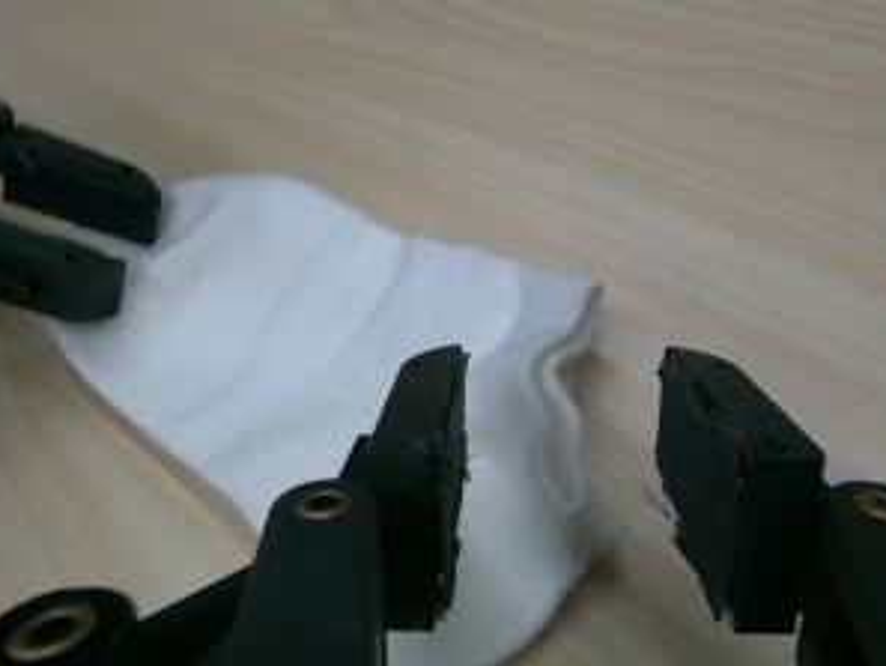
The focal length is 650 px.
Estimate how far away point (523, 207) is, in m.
0.184
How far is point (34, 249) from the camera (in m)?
0.160
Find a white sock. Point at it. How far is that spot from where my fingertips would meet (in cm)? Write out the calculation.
Where the fingertips would meet: pixel (557, 395), depth ≈ 11.2 cm
White sock: pixel (284, 300), depth ≈ 17.7 cm
Ahead = object depth − fingertip depth = 17.7 − 11.2 = 6.5 cm
Right of the fingertips ≈ -6.9 cm
Down from the fingertips ≈ -2.2 cm
Distance = √(ahead² + right² + down²) = √(6.5² + (-6.9)² + (-2.2)²) = 9.7 cm
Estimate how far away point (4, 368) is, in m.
0.195
